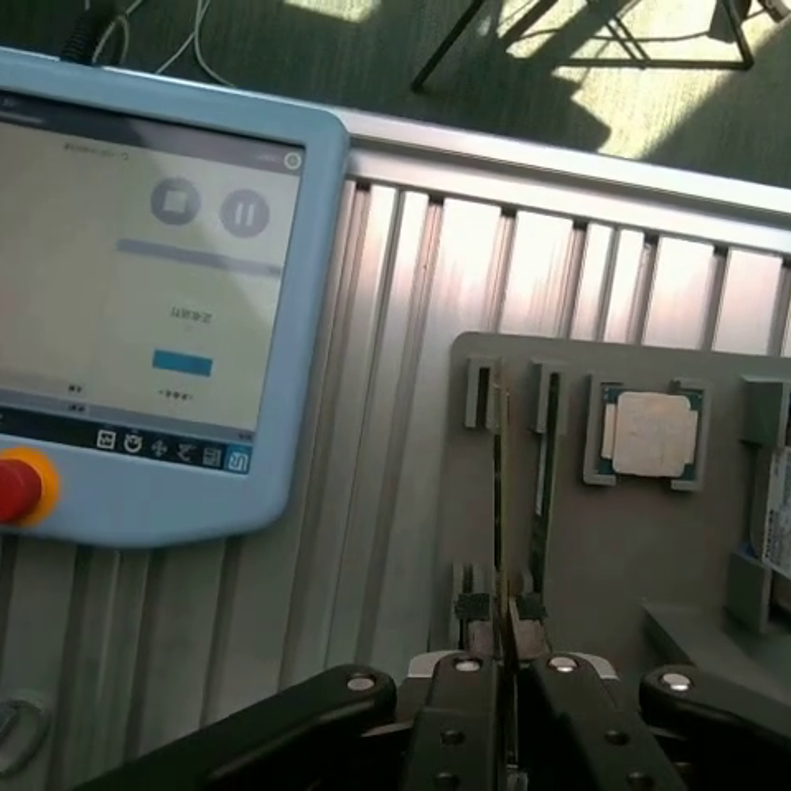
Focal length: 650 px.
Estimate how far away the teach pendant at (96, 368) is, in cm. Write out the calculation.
Actual size ≈ 22.5 cm
Endpoints: (67, 540), (146, 78)
Size in the image = √((146 − 67)² + (540 − 78)²) = 469 px
Distance = focal length × actual size / size in the image = 650 × 22.5 / 469 = 31.2 cm
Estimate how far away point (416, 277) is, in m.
0.354
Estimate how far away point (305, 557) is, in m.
0.352
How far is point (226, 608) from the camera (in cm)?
35.2
